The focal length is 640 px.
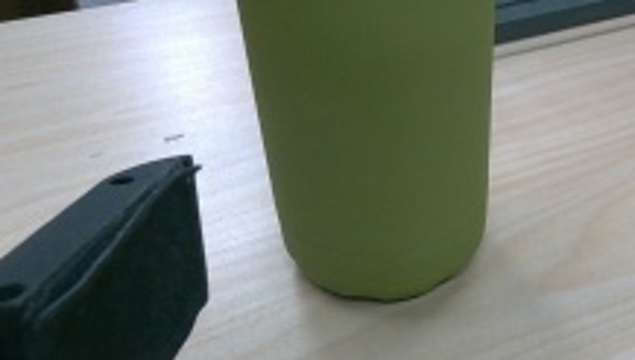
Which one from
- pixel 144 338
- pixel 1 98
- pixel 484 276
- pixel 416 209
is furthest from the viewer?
pixel 1 98

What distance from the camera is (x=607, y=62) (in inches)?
12.56

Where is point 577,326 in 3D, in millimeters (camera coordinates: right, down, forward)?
(79, 45, 185)

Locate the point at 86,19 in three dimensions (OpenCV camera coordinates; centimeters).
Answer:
(-14.9, -10.7, 44.4)

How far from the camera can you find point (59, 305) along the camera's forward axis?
68 millimetres

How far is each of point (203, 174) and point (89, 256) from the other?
20.4cm

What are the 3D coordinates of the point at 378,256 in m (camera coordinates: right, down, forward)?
(0.019, 0.022, 0.190)

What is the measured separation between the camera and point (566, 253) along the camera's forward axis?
21.0 cm

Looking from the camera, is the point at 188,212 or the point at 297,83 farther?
the point at 297,83

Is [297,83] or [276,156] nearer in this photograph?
[297,83]

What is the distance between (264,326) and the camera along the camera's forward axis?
204 mm

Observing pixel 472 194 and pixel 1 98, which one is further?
pixel 1 98

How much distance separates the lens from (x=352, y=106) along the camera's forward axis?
16.3cm

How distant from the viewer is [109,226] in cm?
7.8

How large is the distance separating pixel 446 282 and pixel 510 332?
28mm

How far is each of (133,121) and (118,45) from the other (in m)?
0.101

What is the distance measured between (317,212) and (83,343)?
0.392ft

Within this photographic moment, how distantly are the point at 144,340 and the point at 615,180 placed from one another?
0.208 metres

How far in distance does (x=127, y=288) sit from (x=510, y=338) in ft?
0.445

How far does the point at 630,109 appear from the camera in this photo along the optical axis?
0.278m

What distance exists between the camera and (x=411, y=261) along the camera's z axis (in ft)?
0.629

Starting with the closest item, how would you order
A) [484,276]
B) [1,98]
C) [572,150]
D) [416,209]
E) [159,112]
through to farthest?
1. [416,209]
2. [484,276]
3. [572,150]
4. [159,112]
5. [1,98]

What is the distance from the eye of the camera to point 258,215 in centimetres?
24.9
